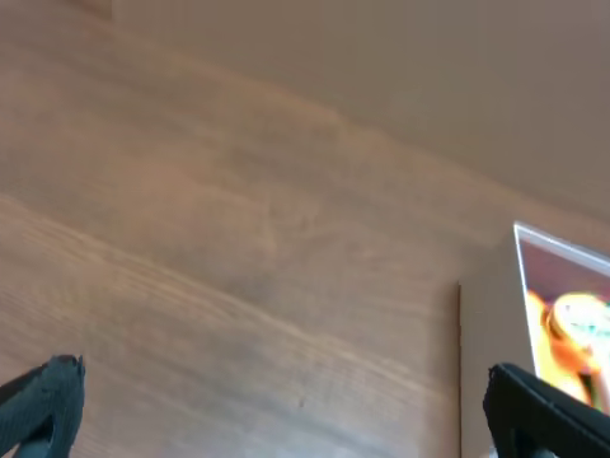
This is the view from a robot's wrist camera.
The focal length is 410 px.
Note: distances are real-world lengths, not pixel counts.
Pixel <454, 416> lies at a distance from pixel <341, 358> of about 4 inches.
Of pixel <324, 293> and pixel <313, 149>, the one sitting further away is pixel <313, 149>.
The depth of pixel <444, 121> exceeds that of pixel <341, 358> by 10 inches.
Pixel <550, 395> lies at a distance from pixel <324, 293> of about 12 inches.
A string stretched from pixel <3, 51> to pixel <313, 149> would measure 15 inches.
